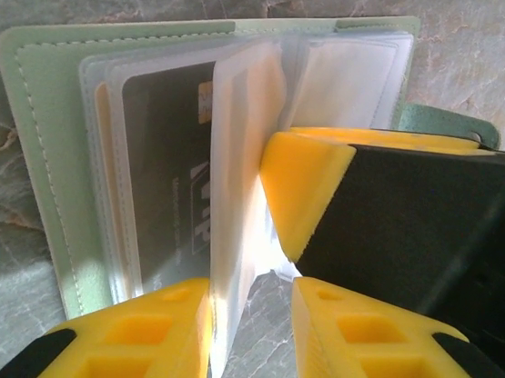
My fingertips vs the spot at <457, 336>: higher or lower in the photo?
higher

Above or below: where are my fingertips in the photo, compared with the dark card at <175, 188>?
below

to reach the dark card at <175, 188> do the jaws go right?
no

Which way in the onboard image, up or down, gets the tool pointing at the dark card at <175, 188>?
up

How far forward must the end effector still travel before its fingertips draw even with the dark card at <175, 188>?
0.8 inches

